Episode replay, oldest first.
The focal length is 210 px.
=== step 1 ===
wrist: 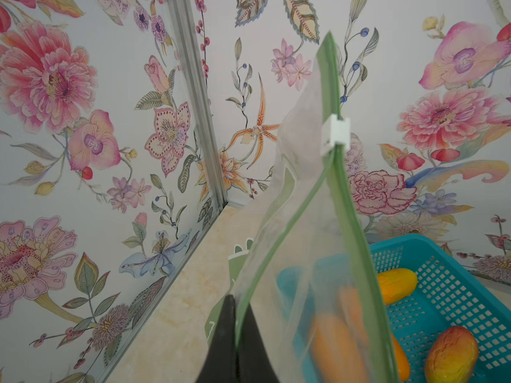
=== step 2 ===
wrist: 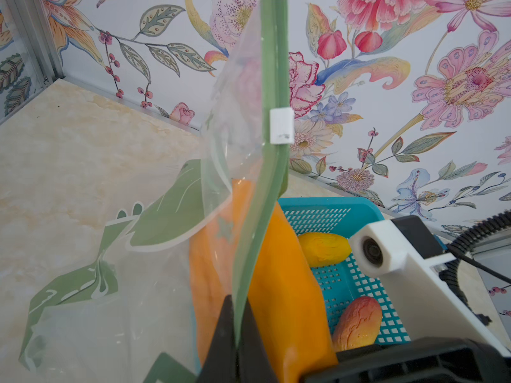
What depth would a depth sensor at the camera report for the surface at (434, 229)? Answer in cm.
69.6 centimeters

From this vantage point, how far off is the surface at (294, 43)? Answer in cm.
34.5 centimeters

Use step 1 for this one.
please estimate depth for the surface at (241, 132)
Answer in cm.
57.3 centimeters

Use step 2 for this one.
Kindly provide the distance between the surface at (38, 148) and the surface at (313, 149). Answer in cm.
51.9 centimeters

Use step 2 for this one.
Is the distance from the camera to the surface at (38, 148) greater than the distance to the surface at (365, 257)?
Yes

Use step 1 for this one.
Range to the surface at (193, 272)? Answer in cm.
57.2 centimeters

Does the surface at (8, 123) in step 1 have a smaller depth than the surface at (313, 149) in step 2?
Yes

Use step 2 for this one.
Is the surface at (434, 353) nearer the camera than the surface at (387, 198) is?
Yes

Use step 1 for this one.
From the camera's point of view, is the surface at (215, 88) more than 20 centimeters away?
Yes

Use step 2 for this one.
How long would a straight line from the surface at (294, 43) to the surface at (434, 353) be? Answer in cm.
37.6 centimeters

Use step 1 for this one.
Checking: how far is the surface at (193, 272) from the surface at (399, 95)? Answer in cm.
58.0 centimeters

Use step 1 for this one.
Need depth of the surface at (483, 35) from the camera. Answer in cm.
31.9 centimeters

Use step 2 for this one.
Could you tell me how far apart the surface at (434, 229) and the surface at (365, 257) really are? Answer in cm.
68.5 centimeters

